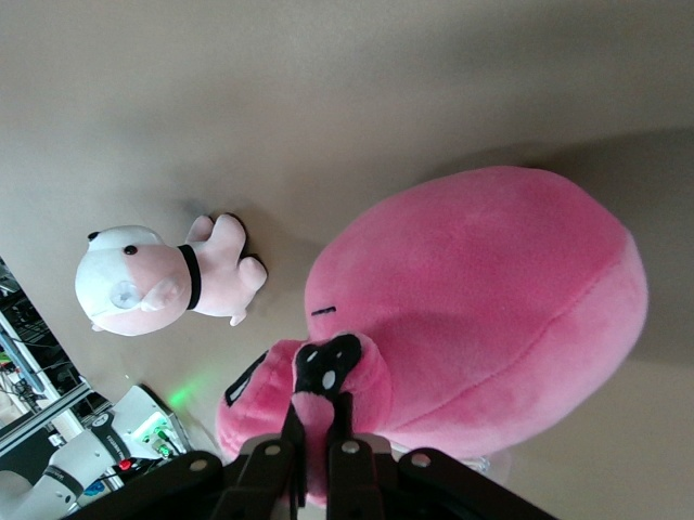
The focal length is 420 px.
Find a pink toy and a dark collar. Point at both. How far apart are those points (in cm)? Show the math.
Pink toy: pixel (136, 282), depth ≈ 39.2 cm
Dark collar: pixel (191, 260), depth ≈ 44.7 cm
Gap across the image ≈ 3.8 cm
Depth gap = 44.7 − 39.2 = 5.5 cm
Distance = √(gap across the image² + depth gap²) = √(3.8² + 5.5²) = 6.7 cm
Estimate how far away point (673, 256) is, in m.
0.25
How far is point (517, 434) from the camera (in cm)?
18.3
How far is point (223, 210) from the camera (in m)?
0.50
